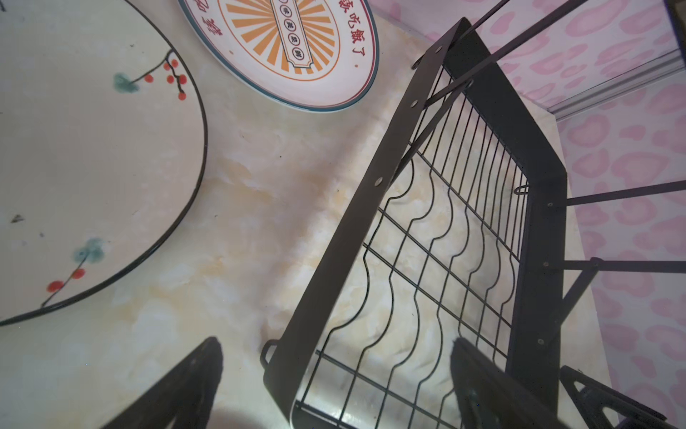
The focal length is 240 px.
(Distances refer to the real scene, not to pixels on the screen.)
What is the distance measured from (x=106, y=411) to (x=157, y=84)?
0.639ft

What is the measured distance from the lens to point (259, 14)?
0.749 feet

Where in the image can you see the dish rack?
(354, 222)

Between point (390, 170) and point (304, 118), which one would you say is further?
point (304, 118)

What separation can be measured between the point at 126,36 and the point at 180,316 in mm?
182

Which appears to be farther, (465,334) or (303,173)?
(465,334)

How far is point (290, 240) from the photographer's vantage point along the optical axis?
0.682 feet

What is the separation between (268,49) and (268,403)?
0.924 ft

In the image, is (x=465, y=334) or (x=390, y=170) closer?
(x=390, y=170)

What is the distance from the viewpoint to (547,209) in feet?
1.165

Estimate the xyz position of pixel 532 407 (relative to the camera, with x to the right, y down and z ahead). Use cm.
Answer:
(5.1, 4.6, 6.2)

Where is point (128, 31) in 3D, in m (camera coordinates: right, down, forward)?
(-0.140, -0.117, 0.163)

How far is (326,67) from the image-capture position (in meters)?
0.255

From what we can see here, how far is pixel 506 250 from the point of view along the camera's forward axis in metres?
0.369

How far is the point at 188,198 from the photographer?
0.524 ft

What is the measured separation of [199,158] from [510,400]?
0.632 feet

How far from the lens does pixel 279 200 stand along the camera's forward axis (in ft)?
0.687

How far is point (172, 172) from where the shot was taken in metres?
0.164
